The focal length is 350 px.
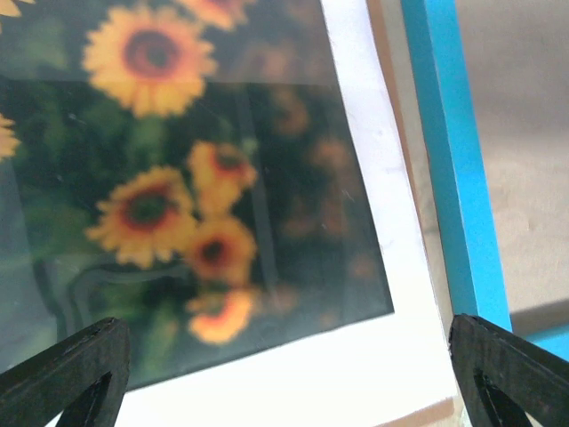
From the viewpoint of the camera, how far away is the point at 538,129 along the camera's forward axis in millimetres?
224

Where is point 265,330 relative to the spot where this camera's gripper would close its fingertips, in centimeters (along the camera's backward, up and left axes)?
(-7.2, -2.2, 1.1)

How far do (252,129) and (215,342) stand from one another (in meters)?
0.104

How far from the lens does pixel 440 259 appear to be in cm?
20.0

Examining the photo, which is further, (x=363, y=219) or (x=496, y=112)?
(x=496, y=112)

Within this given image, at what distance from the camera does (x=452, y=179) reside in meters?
0.185

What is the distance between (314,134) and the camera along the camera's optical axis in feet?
0.596

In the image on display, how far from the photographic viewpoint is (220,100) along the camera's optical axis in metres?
0.171

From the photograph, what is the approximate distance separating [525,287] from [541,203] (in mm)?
55

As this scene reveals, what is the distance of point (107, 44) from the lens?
0.162 metres

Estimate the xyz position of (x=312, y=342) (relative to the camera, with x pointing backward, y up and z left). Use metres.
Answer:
(-0.172, -0.064, -0.013)

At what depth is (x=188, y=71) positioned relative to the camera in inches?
6.65

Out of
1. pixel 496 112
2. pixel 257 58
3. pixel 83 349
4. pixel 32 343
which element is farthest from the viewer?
pixel 496 112

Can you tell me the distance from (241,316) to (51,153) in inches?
4.45

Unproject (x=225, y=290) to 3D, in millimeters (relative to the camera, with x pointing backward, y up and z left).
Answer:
(-164, -36, 29)

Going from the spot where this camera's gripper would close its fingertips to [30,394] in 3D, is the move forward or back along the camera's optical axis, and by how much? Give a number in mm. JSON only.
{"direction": "back", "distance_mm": 34}

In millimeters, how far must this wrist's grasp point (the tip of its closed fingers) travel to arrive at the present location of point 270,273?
75

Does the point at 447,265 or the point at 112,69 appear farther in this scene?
the point at 447,265

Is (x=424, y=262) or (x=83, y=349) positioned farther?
(x=424, y=262)

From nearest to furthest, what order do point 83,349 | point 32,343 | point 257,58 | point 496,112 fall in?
1. point 83,349
2. point 32,343
3. point 257,58
4. point 496,112

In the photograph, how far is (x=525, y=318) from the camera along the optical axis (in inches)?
8.26

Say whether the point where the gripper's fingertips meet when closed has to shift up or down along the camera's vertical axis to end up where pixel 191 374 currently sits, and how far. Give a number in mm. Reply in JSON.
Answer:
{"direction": "down", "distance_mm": 39}

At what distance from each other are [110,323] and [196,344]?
79 mm

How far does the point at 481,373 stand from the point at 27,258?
0.569ft

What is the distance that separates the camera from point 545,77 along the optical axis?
0.753 ft

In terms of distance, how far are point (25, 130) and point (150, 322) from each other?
0.102 m

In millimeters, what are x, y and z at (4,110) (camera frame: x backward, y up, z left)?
(-151, 46, 124)
